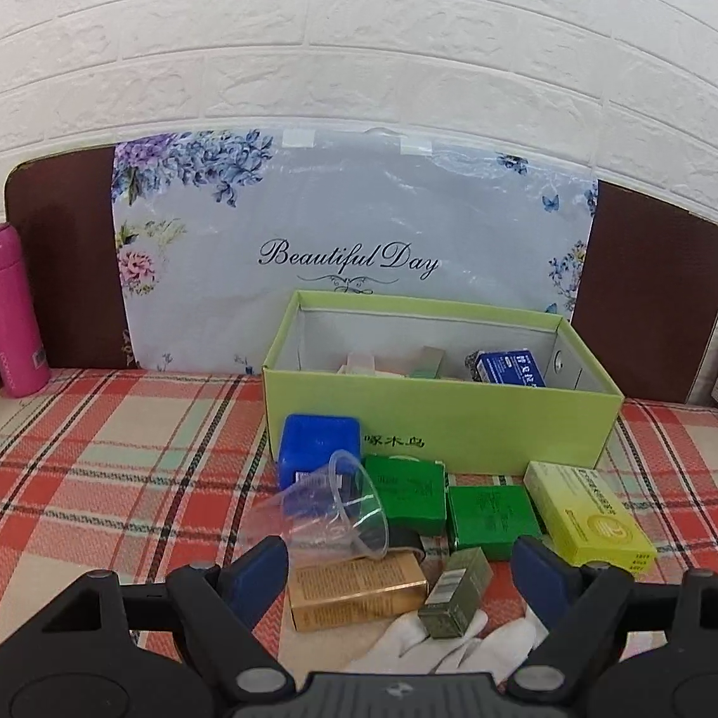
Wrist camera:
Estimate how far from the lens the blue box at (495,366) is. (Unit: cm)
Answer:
42.7 centimetres from the camera.
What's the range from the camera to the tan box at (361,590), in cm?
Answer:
I'd say 26.3 centimetres.
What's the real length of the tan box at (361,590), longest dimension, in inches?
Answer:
Approximately 3.2 inches.
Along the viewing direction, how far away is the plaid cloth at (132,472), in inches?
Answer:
13.6 inches.
